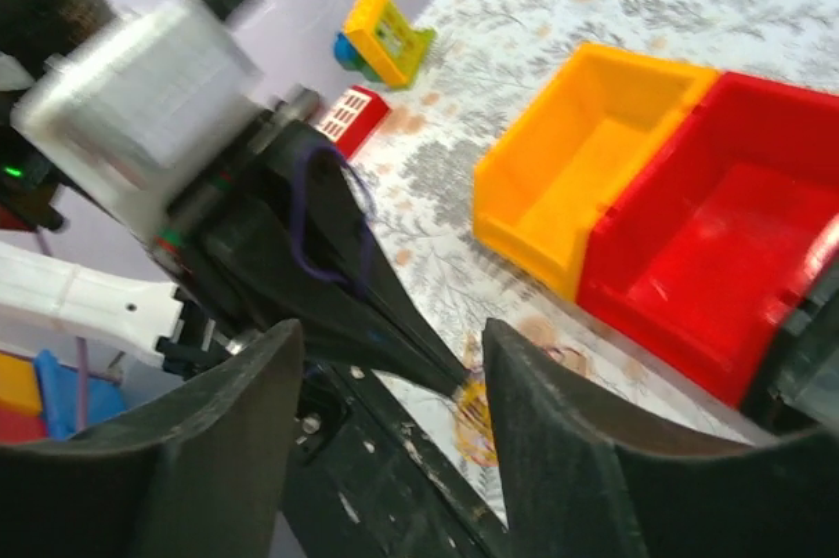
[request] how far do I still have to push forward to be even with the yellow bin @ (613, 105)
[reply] 32.3 cm
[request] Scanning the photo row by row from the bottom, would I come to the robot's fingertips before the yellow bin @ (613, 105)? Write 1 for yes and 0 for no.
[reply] 1
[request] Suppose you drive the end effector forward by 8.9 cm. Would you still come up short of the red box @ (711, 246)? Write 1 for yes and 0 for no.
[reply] 1
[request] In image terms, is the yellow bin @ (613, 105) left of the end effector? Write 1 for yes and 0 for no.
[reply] 0
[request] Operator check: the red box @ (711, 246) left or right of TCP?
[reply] right
